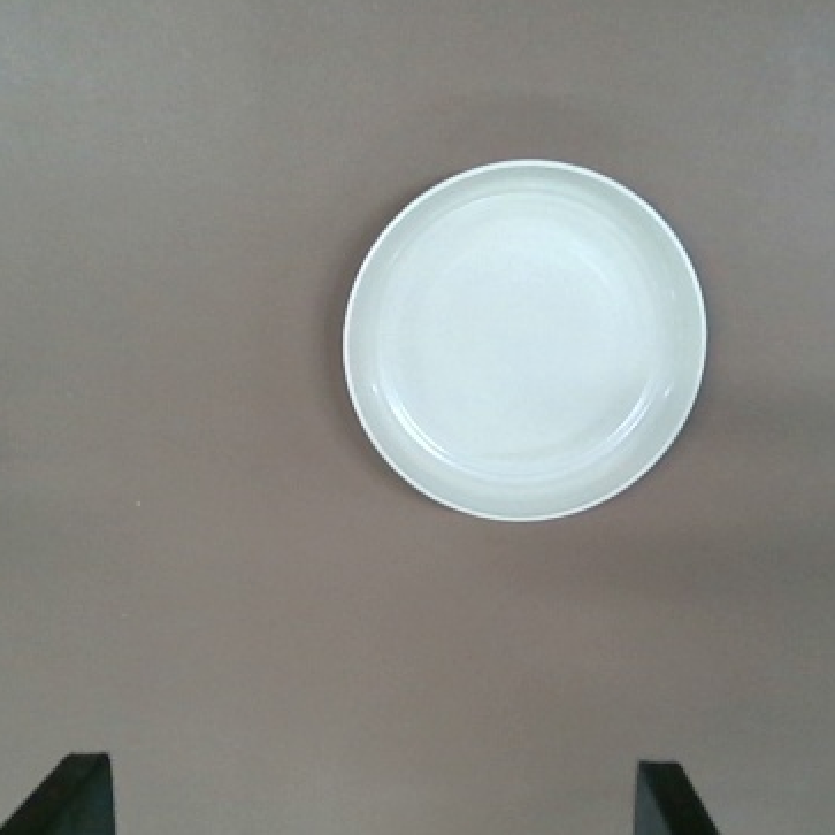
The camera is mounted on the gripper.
**Question:** Tell me the along-axis distance from the gripper's tips to the plate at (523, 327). Measure in inches. A rough figure will do. Return JSON.
**Answer:** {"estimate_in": 14}

**Question:** Does the plate lie left or right of the jaws? Return JSON.
**Answer:** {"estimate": "right"}

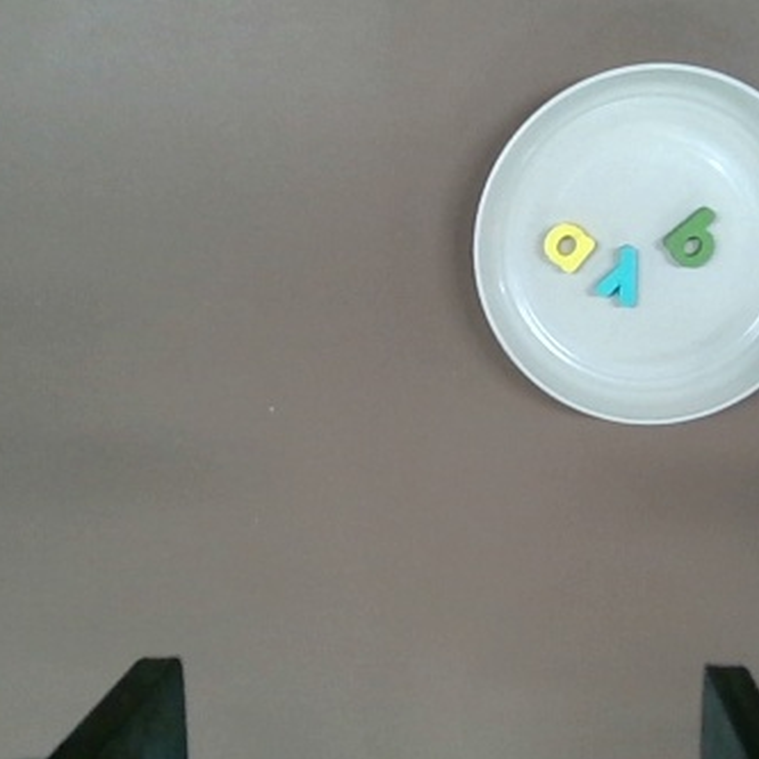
**Question:** Tell me the along-axis distance from the gripper's tips to the plate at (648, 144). Measure in inches. A rough figure will do. Return JSON.
**Answer:** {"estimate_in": 13}

**Question:** Does the plate lie left or right of the jaws? Return JSON.
**Answer:** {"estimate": "right"}

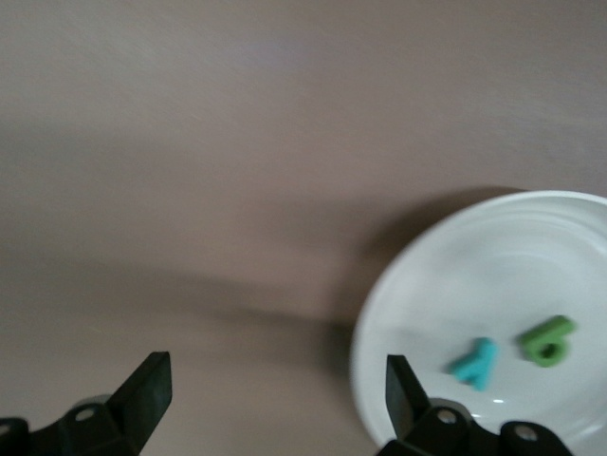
**Question:** Tell me the along-axis distance from the gripper's tips to the plate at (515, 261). Measure in inches. A rough figure will do. Return JSON.
**Answer:** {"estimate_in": 2}

**Question:** Does the plate lie left or right of the jaws? Return JSON.
**Answer:** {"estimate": "right"}

